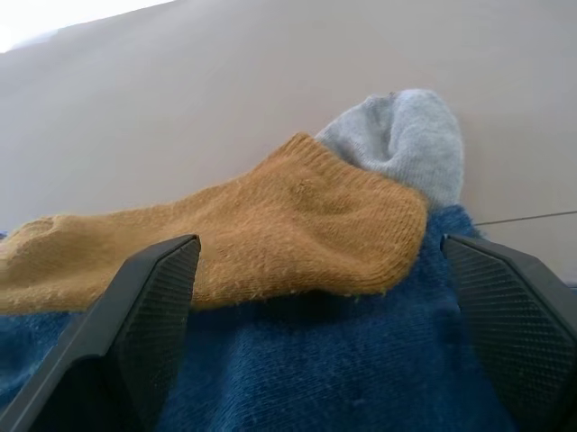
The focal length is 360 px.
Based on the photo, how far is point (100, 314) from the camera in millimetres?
63

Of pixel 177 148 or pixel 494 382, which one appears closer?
pixel 494 382

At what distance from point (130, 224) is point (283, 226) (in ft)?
0.271

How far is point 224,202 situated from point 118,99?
0.759ft

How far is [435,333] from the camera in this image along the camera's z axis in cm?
9.5

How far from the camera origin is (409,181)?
130mm

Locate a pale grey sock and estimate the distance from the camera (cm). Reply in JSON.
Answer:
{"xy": [406, 135], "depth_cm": 14.5}

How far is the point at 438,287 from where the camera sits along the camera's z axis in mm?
105

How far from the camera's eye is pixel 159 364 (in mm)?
74

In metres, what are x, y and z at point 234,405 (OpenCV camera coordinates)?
(-0.014, 0.047, 0.090)

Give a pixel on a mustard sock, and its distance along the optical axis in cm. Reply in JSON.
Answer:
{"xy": [270, 225], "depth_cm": 12.0}

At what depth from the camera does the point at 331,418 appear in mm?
84

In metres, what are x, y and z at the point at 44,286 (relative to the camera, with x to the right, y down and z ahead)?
(-0.081, 0.023, 0.118)

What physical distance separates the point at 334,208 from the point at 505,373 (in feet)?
0.245

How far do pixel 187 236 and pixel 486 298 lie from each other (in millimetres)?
74

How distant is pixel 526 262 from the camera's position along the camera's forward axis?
7.6 cm

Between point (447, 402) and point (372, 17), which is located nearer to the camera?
point (447, 402)

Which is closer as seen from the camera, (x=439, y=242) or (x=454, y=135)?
(x=439, y=242)

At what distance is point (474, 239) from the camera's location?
9.4 cm
